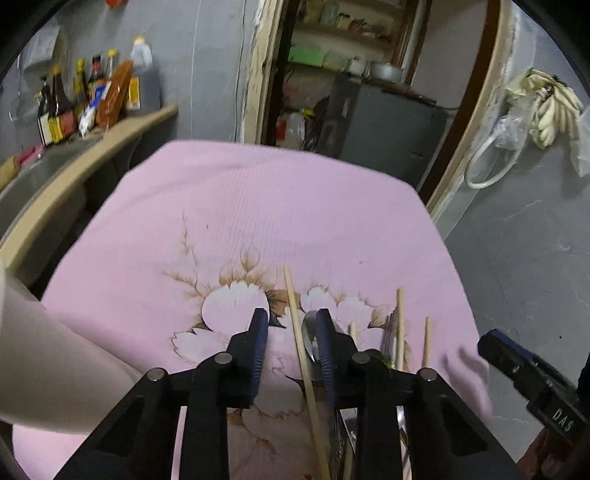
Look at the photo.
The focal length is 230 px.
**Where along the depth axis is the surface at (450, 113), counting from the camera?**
around 0.746 metres

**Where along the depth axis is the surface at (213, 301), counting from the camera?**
around 0.164 metres

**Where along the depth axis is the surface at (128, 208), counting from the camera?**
around 0.204 metres

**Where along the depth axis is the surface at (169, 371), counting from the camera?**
around 0.124 metres

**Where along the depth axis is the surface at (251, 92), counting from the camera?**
around 0.492 metres

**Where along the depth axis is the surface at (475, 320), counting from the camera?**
around 0.570 metres

